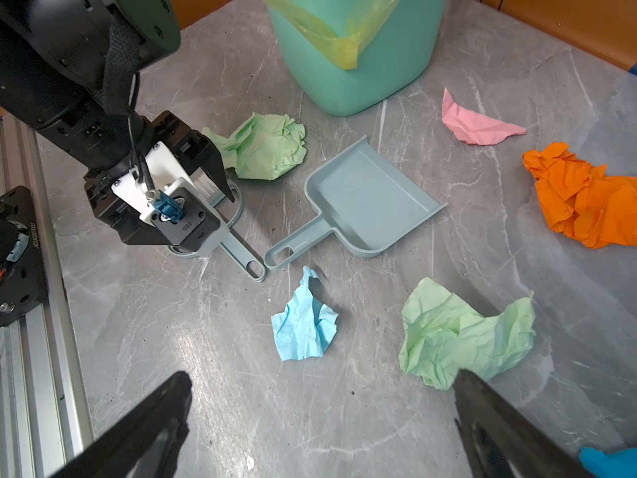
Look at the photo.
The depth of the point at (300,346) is 10.0 in.
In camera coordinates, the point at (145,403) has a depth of 3.1 in.
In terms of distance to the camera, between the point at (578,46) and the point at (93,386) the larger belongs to the point at (578,46).
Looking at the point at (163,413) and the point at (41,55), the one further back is the point at (41,55).
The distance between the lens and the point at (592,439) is 8.1 in.
